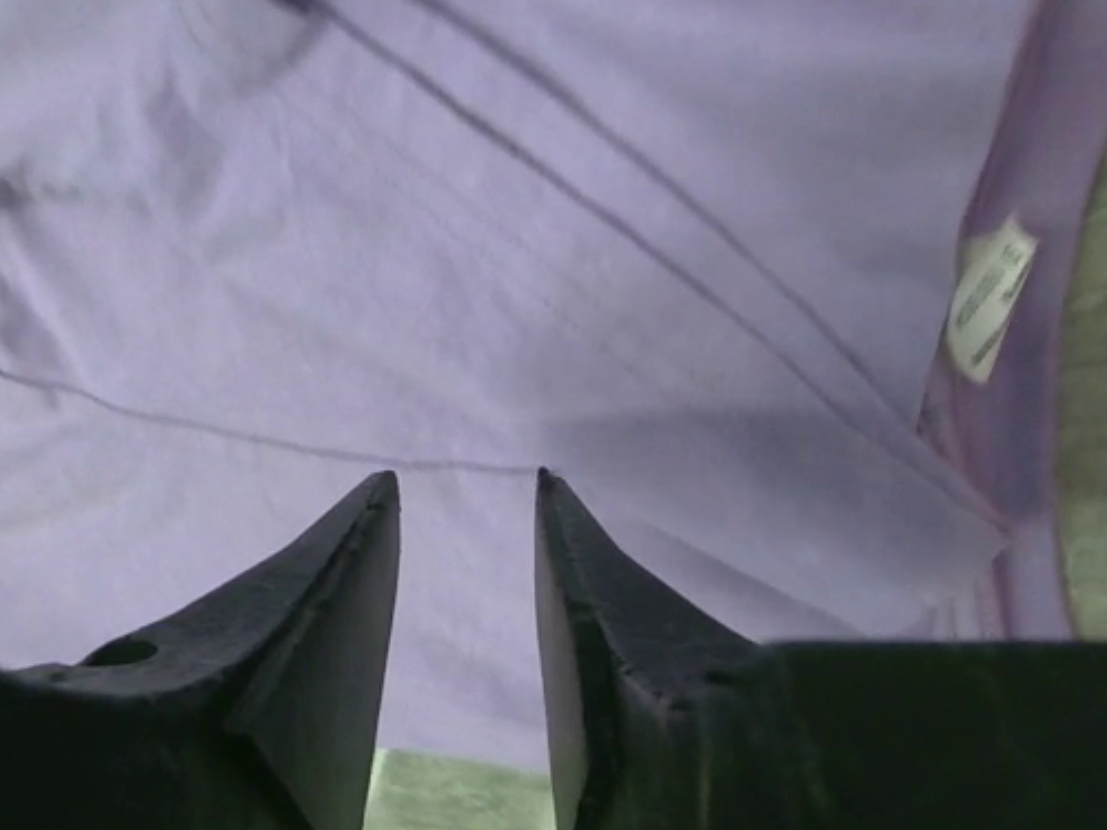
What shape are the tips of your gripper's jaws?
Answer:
Tapered and narrow, like blunt wedges.
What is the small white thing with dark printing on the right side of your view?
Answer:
It looks like a fabric tag or label attached to the purple cloth.
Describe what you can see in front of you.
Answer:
A pale purple piece of fabric, possibly a garment, fills most of my view, with folds and seams running across it and a small white tag on the right. A greenish surface shows beneath it at the right and bottom edges. The two dark jaws of my gripper reach in from the bottom.
what's the real distance the cloth at (x=431, y=194) to the item at (x=988, y=298)
I need it in m. Answer in JSON.
Answer:
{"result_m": 0.110}
